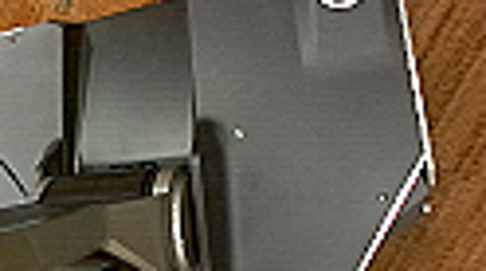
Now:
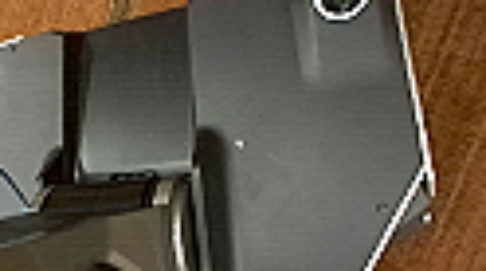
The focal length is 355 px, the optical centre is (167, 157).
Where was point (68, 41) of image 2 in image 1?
[68, 32]
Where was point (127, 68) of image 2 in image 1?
[129, 64]
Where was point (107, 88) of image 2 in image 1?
[109, 84]
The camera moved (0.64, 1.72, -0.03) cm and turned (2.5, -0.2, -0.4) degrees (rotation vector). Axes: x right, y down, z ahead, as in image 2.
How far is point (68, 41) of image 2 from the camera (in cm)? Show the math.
Match in image 1: (68, 32)
Lens distortion: small
With the camera's turn undone = (68, 32) rotated by (-2.5, 0.2, 0.4) degrees = (72, 49)
Disparity in y = 49 − 41 = 8 px, too small to triangulate
Depth ≈ 53.3 cm
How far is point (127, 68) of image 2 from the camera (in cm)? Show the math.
Match in image 1: (129, 64)
Lens distortion: small
With the camera's turn undone = (129, 64) rotated by (-2.5, 0.2, 0.4) degrees = (131, 80)
Disparity in y = 80 − 68 = 12 px
Pixels from centre = 80 − 157 = -77 px
Depth = (focal length × move down − pixels from centre × move ahead) / disparity = (355 × 1.72 − (-77) × (-0.03)) / 12 = (610.6 − 2.31) / 12 = 608.29 / 12 = 50.7 cm
